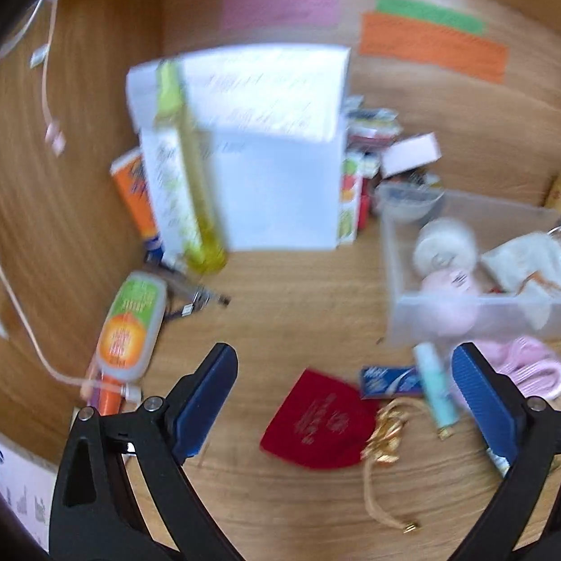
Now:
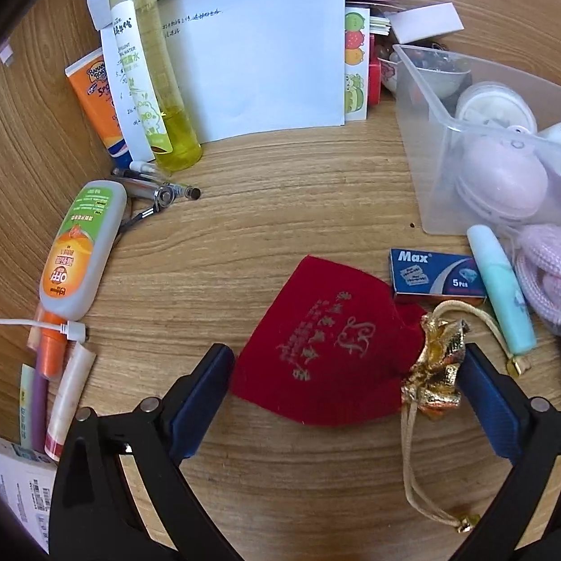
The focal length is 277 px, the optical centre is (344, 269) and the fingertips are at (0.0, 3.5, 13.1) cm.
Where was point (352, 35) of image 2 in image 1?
[347, 178]
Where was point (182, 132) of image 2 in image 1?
[210, 242]
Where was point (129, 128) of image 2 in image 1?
[164, 228]
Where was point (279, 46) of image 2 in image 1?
[290, 186]
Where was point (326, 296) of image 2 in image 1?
[320, 396]
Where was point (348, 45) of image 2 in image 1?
[343, 187]
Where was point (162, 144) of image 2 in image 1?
[196, 254]
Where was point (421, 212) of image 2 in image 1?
[386, 333]
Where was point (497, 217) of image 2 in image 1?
[439, 335]
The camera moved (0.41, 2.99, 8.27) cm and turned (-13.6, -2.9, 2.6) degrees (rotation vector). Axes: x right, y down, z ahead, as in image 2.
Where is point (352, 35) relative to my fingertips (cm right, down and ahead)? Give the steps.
Match in image 1: (347, 178)
Lens distortion: too large to triangulate
Depth ≈ 16.1 cm
Right of the camera ≈ 0.6 cm
Down from the camera ≈ -18.6 cm
Offset = (right, down, depth) − fingertips = (0.6, -18.6, 16.1) − (0.0, 3.5, 13.1) = (0.6, -22.1, 3.0) cm
Would closing now pinch that exact spot? no
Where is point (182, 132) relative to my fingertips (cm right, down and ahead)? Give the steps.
Match in image 1: (210, 242)
Lens distortion: too large to triangulate
Depth ≈ 17.6 cm
Right of the camera ≈ -13.2 cm
Down from the camera ≈ -11.1 cm
Offset = (right, down, depth) − fingertips = (-13.2, -11.1, 17.6) − (0.0, 3.5, 13.1) = (-13.2, -14.6, 4.5) cm
Would closing now pinch that exact spot? no
